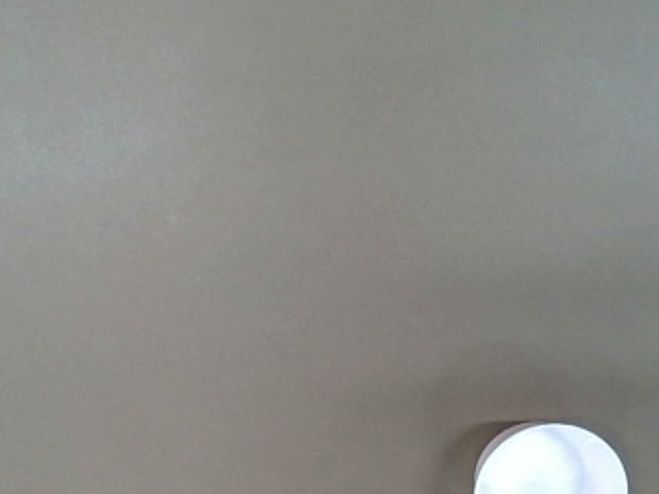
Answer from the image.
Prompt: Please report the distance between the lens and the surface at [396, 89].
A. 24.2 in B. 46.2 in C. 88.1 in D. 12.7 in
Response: A

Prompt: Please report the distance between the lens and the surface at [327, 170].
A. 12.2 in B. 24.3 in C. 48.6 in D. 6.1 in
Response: B

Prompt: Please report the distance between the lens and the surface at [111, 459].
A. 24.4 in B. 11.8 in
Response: A

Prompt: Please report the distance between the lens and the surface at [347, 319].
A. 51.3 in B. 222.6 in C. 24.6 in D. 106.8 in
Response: C

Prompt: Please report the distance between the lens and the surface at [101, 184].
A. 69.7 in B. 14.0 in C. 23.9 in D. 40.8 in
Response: C

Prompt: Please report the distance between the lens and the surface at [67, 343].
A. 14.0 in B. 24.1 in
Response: B

